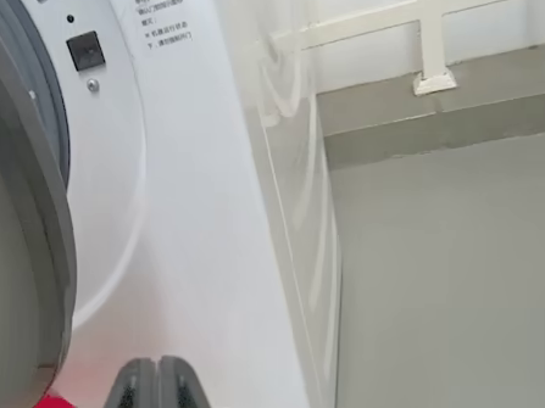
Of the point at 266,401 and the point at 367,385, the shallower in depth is the point at 266,401.
